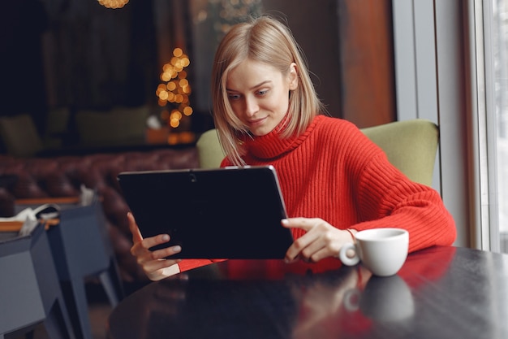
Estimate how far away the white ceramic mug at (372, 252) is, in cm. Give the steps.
Edges: (339, 252), (408, 252)
Physical size ≈ 10.7 cm
Apparent size = 408 − 339 = 69 px
Focal length ≈ 570 px
Depth = focal length × physical size ÷ apparent size = 570 × 10.7 ÷ 69 = 88.4 cm
